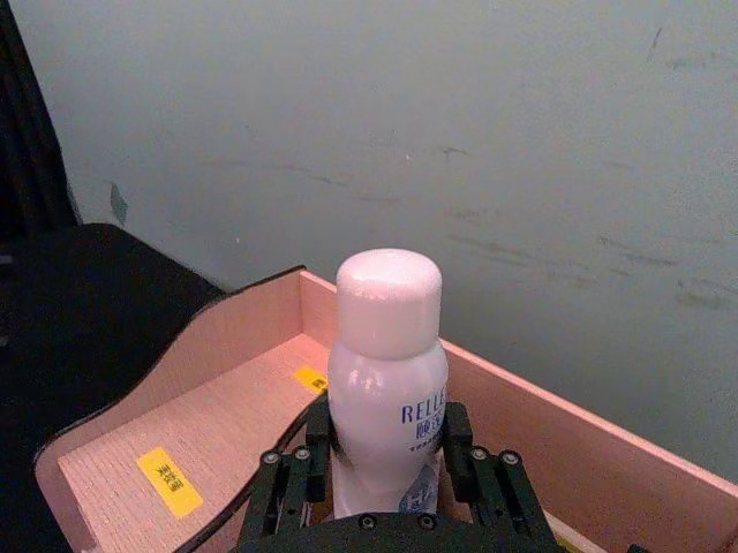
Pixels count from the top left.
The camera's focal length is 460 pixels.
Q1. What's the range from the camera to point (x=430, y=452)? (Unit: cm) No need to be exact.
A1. 15 centimetres

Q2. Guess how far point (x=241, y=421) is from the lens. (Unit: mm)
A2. 272 millimetres

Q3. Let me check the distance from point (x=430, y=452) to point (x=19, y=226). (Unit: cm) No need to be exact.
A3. 97 centimetres

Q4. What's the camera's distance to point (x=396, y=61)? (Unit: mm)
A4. 305 millimetres

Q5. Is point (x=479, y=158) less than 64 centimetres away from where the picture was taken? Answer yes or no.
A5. Yes

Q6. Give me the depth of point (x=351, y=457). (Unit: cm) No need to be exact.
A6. 15 centimetres

